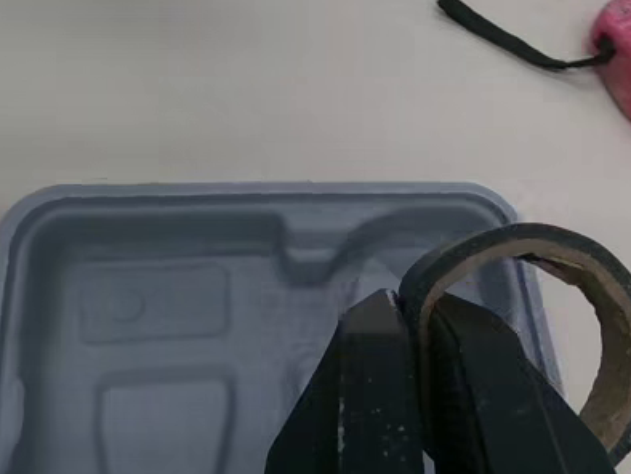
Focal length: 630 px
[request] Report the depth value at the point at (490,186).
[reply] 180 millimeters
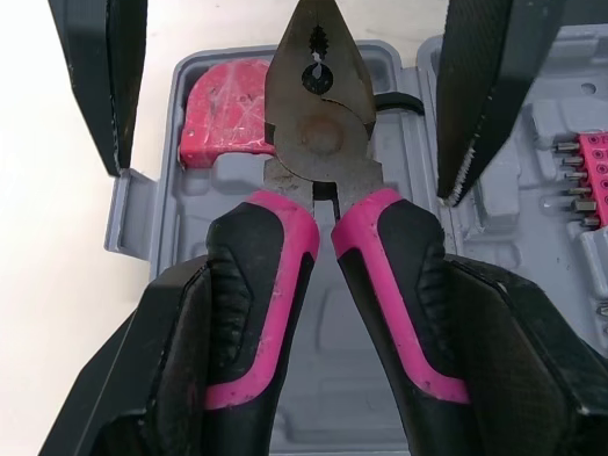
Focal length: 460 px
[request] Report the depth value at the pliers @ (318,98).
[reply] 116 millimeters
